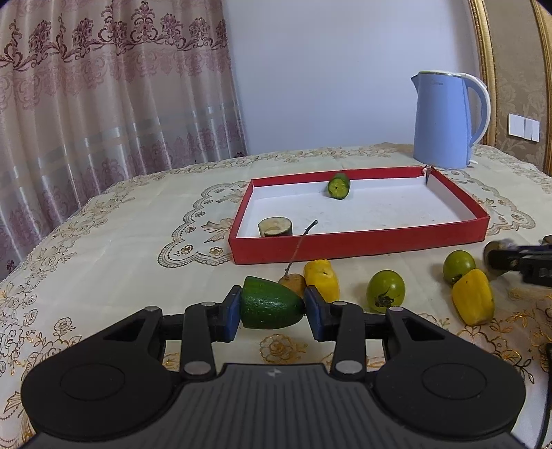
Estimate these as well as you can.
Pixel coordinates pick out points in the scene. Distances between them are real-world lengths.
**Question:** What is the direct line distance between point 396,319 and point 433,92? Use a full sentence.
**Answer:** Point 396,319 and point 433,92 are 58 centimetres apart.

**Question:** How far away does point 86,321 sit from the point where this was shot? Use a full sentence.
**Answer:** From the viewpoint of this photo, point 86,321 is 21 centimetres away.

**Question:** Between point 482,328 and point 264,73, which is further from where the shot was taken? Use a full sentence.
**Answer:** Of point 264,73 and point 482,328, the one farther from the camera is point 264,73.

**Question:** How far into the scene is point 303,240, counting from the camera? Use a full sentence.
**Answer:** From the viewpoint of this photo, point 303,240 is 25 centimetres away.

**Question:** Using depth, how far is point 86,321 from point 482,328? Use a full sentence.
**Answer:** A string stretched from point 86,321 to point 482,328 would measure 37 centimetres.

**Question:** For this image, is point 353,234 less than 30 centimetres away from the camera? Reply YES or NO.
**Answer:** YES

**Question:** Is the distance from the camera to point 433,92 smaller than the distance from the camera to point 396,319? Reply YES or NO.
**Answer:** NO

